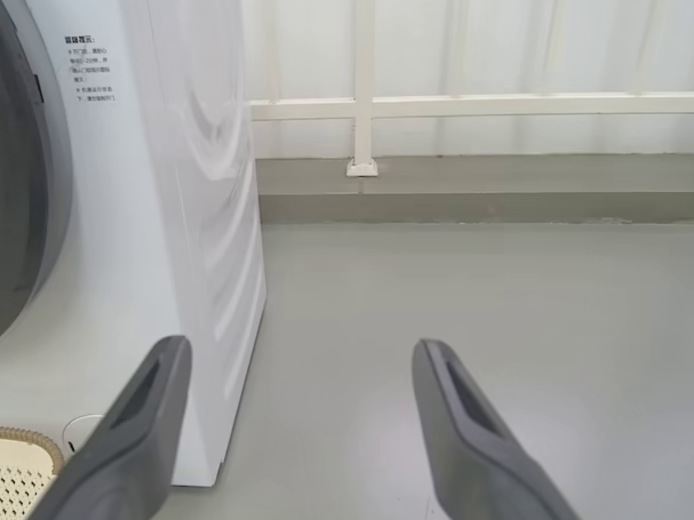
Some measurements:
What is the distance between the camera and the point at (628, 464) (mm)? 654
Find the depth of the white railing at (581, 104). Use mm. 1157
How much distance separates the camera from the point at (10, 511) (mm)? 540
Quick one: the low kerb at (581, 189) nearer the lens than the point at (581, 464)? nope
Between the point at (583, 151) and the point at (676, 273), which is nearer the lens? point at (676, 273)
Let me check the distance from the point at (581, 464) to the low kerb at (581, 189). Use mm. 685
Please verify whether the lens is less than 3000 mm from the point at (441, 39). yep
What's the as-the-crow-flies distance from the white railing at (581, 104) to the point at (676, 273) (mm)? 371
